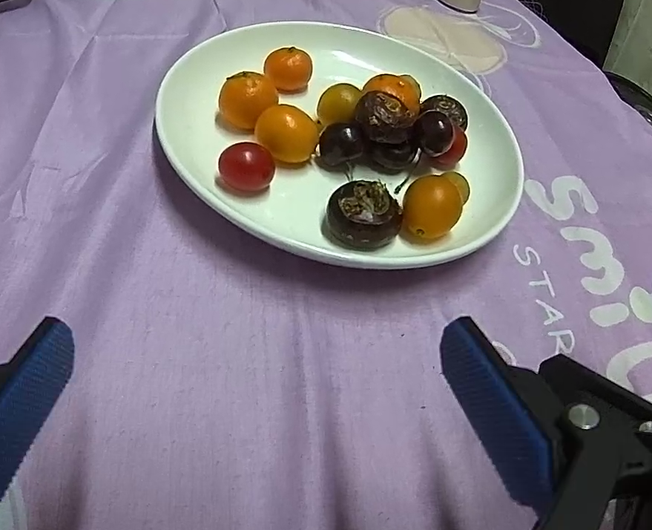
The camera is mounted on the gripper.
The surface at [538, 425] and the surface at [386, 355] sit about 0.155 metres from each other.
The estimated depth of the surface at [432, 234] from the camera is 0.259 metres.
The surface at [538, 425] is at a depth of 0.077 metres.
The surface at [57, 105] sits 0.282 metres from the camera.
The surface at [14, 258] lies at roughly 0.210 metres from the camera.
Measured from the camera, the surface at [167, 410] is 0.189 metres away.
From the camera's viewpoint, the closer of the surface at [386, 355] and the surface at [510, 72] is the surface at [386, 355].
